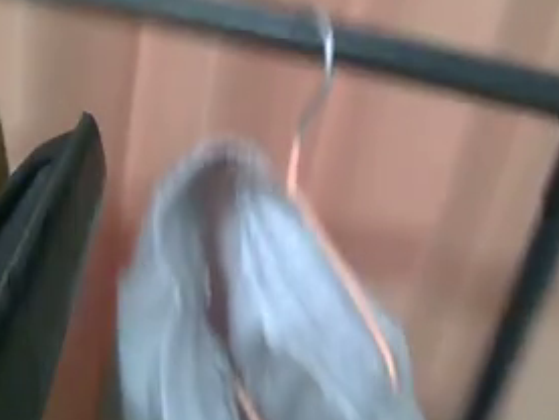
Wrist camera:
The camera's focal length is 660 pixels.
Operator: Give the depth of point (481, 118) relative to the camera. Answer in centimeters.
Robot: Roughly 65.8 cm.
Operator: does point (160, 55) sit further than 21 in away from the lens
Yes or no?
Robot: Yes.
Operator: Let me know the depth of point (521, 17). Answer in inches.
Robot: Roughly 24.1 in.
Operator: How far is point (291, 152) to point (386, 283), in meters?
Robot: Roughly 0.208 m.
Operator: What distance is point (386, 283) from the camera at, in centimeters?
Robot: Roughly 78.4 cm.
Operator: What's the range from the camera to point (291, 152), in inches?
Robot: Roughly 27.4 in.
